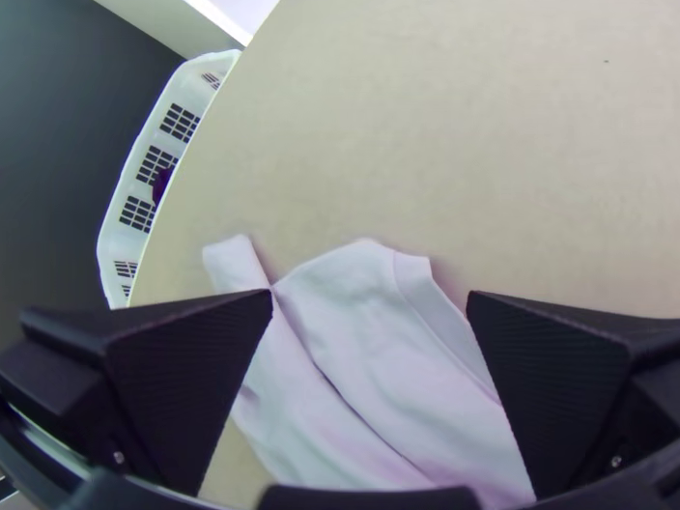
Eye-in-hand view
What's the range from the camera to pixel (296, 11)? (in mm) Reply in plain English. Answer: The camera is separated from pixel (296, 11) by 381 millimetres.
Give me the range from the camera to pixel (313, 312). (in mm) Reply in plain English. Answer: Pixel (313, 312) is at a depth of 219 millimetres.
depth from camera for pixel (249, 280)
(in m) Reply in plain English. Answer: Relative to the camera, pixel (249, 280) sits at a depth of 0.259 metres.
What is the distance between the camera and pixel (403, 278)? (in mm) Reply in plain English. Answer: Along the camera's viewing axis, pixel (403, 278) is 181 millimetres out.
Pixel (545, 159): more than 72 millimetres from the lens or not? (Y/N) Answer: Y
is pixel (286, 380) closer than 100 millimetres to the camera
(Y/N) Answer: N
